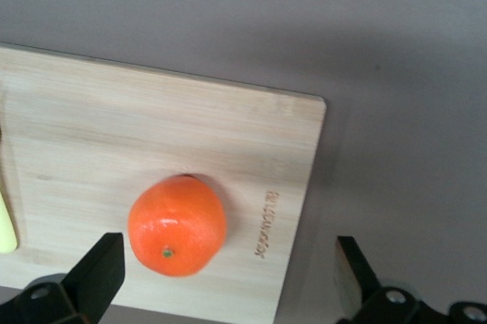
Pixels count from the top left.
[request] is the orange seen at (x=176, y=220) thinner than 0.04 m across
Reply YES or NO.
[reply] NO
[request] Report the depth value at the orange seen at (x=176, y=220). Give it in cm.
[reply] From the lens, the orange seen at (x=176, y=220) is about 25.7 cm away.
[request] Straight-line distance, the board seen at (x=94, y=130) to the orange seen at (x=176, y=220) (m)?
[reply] The distance of the board seen at (x=94, y=130) from the orange seen at (x=176, y=220) is about 0.103 m.
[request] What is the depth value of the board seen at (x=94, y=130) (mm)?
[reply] Along the camera's viewing axis, the board seen at (x=94, y=130) is 290 mm out.
